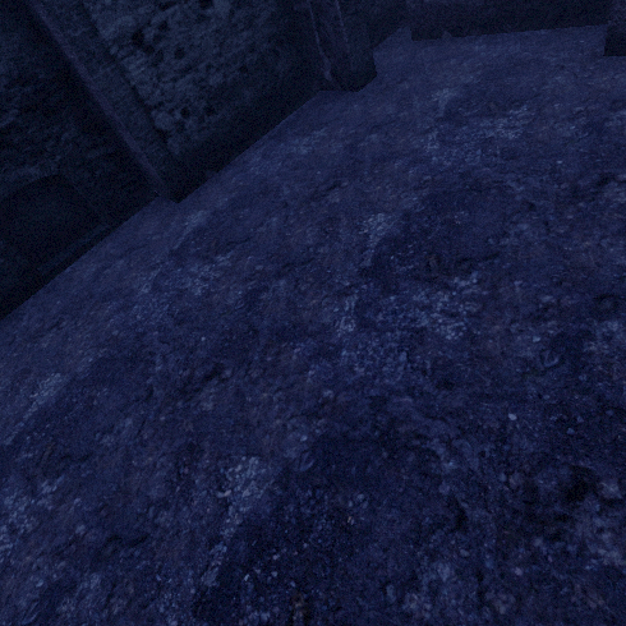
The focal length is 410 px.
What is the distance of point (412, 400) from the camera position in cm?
353

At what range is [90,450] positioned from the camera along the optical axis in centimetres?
437

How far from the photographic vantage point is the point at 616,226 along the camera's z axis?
12.9 ft

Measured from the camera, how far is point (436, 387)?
3.53 metres

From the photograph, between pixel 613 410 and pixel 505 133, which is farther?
pixel 505 133

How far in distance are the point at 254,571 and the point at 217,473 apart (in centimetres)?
87

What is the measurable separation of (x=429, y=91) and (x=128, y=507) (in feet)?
24.6

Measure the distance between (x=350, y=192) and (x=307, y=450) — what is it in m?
3.73

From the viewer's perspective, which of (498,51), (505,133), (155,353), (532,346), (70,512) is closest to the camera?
(532,346)

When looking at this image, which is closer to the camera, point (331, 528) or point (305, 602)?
point (305, 602)

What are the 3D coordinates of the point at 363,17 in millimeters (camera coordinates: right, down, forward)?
(945, -5554, 7347)

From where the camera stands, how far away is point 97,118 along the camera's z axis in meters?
6.71

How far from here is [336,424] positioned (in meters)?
3.62

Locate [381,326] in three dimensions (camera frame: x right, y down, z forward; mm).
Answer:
(684, 123, 4126)

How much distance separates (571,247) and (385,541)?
125 inches

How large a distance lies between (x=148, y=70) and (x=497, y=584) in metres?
7.60

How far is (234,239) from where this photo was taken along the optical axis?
6.04 meters

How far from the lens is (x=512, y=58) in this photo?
676cm

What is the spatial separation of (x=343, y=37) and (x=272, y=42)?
135 cm

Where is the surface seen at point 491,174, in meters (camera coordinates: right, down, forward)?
(2.23, -1.74, 5.04)

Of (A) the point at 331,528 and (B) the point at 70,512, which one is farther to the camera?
(B) the point at 70,512

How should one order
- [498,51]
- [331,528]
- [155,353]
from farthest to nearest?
1. [498,51]
2. [155,353]
3. [331,528]

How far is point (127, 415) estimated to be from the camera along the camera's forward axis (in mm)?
4508
